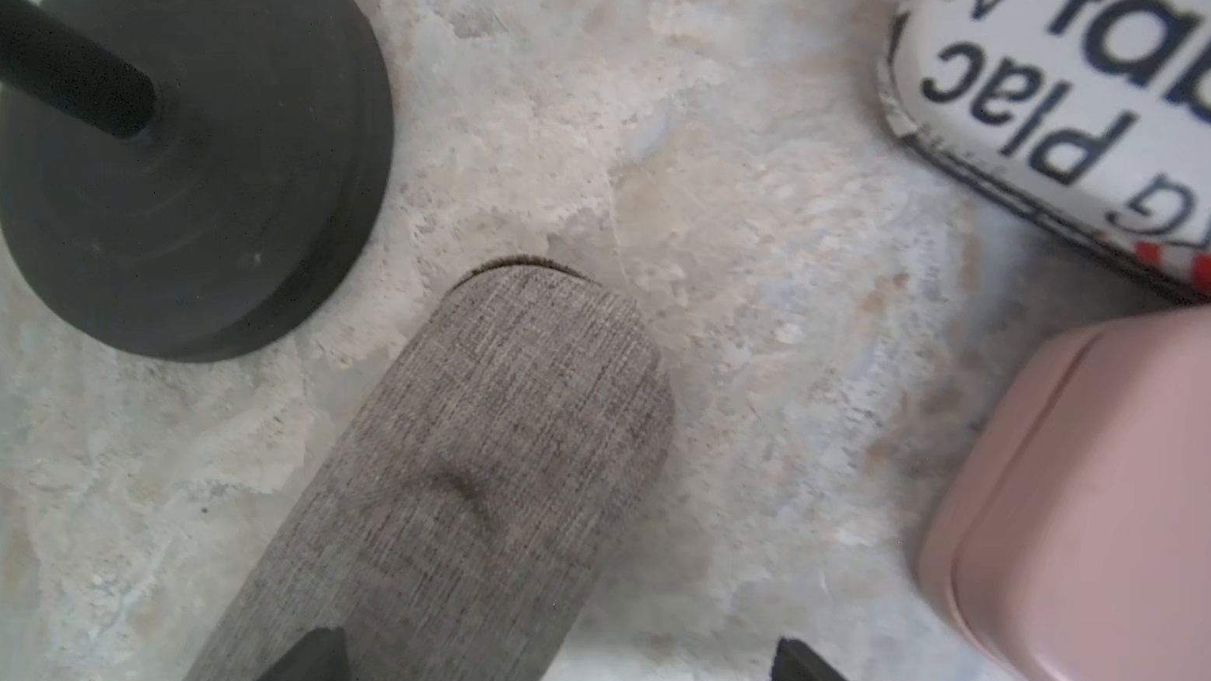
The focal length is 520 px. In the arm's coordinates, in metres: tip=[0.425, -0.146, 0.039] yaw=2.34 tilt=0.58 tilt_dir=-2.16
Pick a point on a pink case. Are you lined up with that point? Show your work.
Pink case: pixel (1123, 557)
Going straight down, the gripper lands at: (579, 589)
Offset right in the image ≈ 0.090 m
Offset up in the image ≈ 0.018 m
Image right, in the arm's axes = (cos(yaw), sin(yaw)) = (cos(2.34), sin(2.34)) = (-0.696, 0.718)
Image up, in the arm's axes = (-sin(yaw), cos(yaw)) = (-0.718, -0.696)
Move = offset right · image right + offset up · image up = 0.090 · (-0.696, 0.718) + 0.018 · (-0.718, -0.696) = (-0.076, 0.052) m
Target = tip + move = (0.425, -0.146) + (-0.076, 0.052) = (0.349, -0.094) m
Length of the move = √((-0.076)² + 0.052²) = 0.092 m
Lined up (within 0.02 m)? 0.092 ≥ 0.02, so no
